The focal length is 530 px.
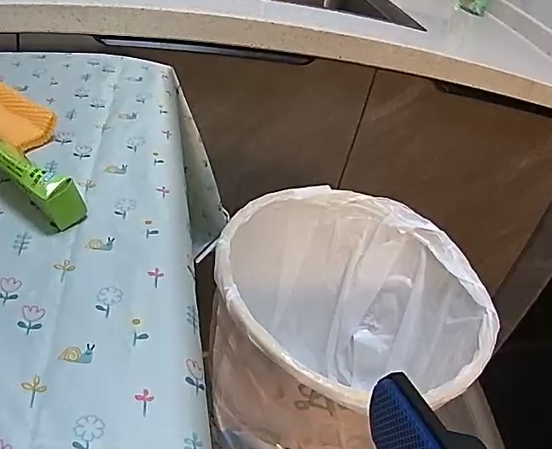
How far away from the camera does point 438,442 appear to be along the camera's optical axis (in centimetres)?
9.0

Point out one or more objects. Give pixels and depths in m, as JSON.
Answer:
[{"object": "bin", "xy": [352, 312], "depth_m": 0.578}]

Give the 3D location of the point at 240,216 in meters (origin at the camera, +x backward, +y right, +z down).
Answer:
(-0.458, -0.031, -0.007)

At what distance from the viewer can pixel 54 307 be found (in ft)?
1.01

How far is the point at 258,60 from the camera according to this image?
70.6cm

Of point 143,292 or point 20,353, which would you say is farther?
point 143,292

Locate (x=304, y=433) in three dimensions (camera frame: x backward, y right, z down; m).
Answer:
(-0.386, 0.027, 0.159)

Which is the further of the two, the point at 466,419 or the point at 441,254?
the point at 466,419

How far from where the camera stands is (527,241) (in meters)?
1.08

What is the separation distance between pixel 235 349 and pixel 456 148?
64.3 centimetres

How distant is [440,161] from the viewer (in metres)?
0.89

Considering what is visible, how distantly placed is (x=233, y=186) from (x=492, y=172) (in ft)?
1.59

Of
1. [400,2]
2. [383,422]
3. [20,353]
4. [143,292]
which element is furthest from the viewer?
[400,2]

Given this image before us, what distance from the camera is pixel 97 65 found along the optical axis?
60.0 cm

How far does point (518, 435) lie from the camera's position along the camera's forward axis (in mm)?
1052

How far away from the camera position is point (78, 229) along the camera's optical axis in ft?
1.21

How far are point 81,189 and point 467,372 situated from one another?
33.8 centimetres

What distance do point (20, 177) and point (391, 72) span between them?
0.58 meters
